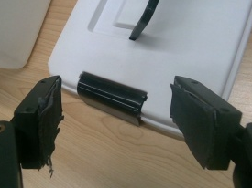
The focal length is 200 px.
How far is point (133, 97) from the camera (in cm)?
17.3
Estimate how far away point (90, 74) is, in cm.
19.9
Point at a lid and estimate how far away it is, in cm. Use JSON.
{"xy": [199, 27], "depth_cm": 17.4}
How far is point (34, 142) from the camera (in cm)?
7.0
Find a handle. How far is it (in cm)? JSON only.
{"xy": [151, 5], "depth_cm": 15.3}
